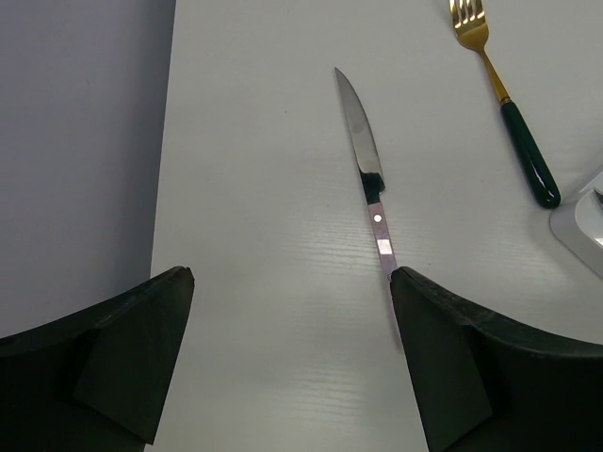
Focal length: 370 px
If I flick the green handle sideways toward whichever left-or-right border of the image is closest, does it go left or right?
right

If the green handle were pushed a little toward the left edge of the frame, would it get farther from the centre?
no

